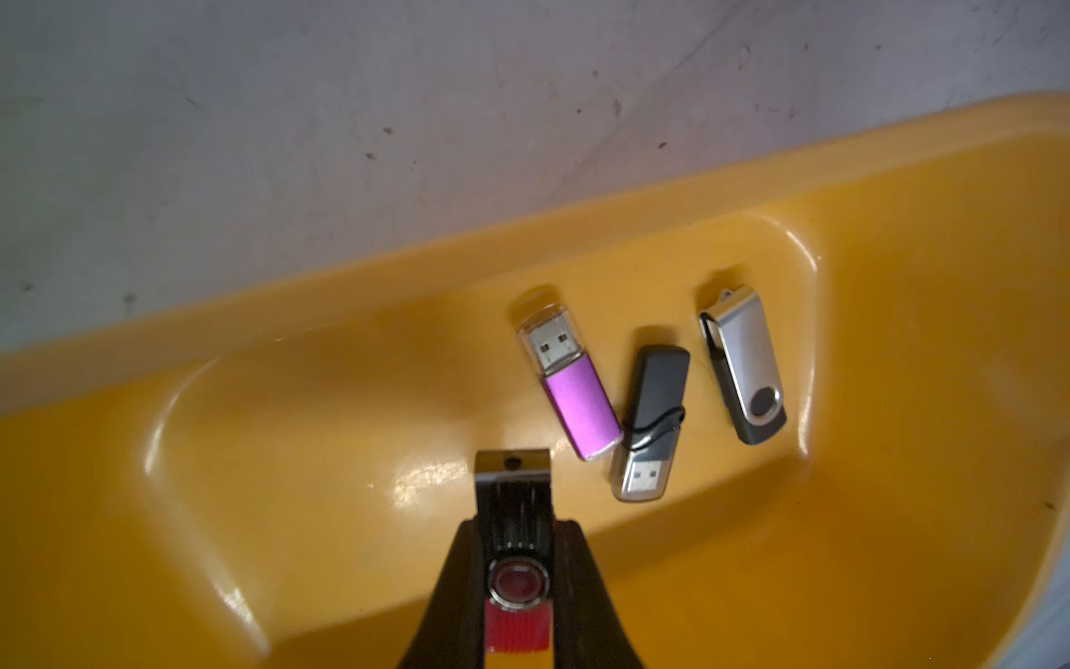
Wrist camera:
- What's your best estimate of how long the silver swivel clip is, in millimeters?
- 56 millimetres
- Would a 50 millimetres slot accommodate the silver swivel clip widthwise?
- yes
- depth from camera for the black-and-red swivel USB flash drive at x=512, y=481
(in millimeters)
- 78 millimetres
- The dark grey drive at x=650, y=422 and the black-and-red swivel USB flash drive at x=512, y=481: distance, in millimeters?
- 65 millimetres
